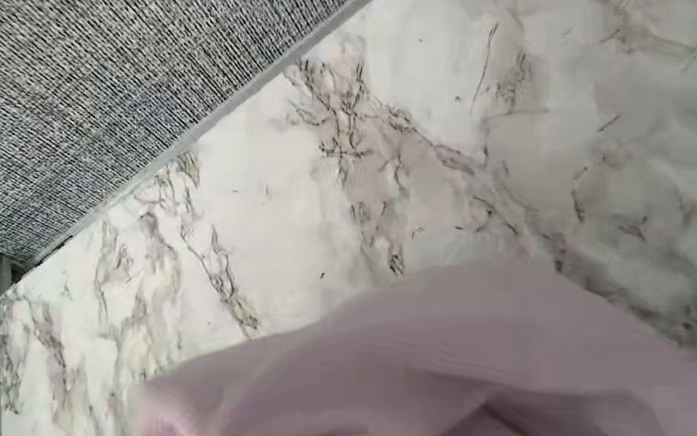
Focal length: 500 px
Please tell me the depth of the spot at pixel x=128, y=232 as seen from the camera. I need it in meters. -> 0.392 m
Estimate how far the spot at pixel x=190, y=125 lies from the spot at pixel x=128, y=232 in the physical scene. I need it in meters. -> 0.131 m
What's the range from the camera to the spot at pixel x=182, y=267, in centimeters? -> 36.0 cm
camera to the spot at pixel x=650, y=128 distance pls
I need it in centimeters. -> 29.1 cm
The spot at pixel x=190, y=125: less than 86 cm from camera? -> yes
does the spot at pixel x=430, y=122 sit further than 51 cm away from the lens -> no
